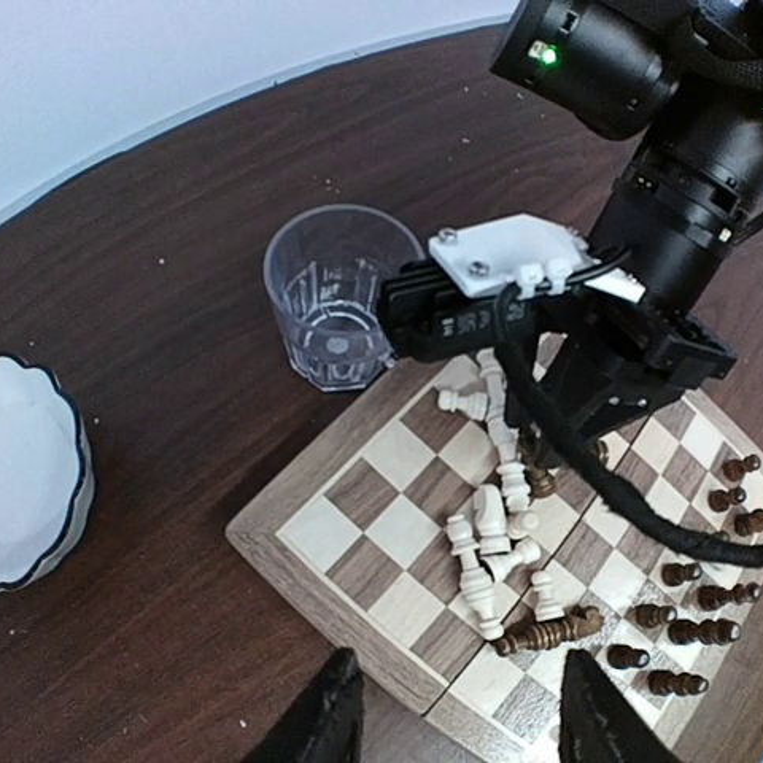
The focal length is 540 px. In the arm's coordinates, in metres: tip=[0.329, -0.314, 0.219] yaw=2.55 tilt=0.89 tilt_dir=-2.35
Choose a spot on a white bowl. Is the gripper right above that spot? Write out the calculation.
White bowl: pixel (15, 477)
Going straight down, the gripper lands at: (383, 649)
Offset right in the picture ≈ -0.235 m
Offset up in the picture ≈ 0.068 m
Picture right, in the arm's axes = (cos(yaw), sin(yaw)) = (cos(2.55), sin(2.55)) = (-0.830, 0.558)
Picture up, in the arm's axes = (-sin(yaw), cos(yaw)) = (-0.558, -0.830)
Move = offset right × picture right + offset up × picture up = -0.235 × (-0.830, 0.558) + 0.068 × (-0.558, -0.830) = (0.157, -0.188) m
Target = tip + move = (0.329, -0.314) + (0.157, -0.188) = (0.486, -0.502) m
Distance to move = √(0.157² + (-0.188)²) = 0.245 m
Lined up (within 0.02 m)? 0.245 ≥ 0.02, so no
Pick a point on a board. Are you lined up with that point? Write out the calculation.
Board: pixel (342, 533)
Going straight down, the gripper lands at: (383, 649)
Offset right in the picture ≈ -0.025 m
Offset up in the picture ≈ 0.060 m
Picture right, in the arm's axes = (cos(yaw), sin(yaw)) = (cos(2.55), sin(2.55)) = (-0.830, 0.558)
Picture up, in the arm's axes = (-sin(yaw), cos(yaw)) = (-0.558, -0.830)
Move = offset right × picture right + offset up × picture up = -0.025 × (-0.830, 0.558) + 0.060 × (-0.558, -0.830) = (-0.013, -0.064) m
Target = tip + move = (0.329, -0.314) + (-0.013, -0.064) = (0.316, -0.378) m
Distance to move = √((-0.013)² + (-0.064)²) = 0.065 m
Lined up (within 0.02 m)? 0.065 ≥ 0.02, so no
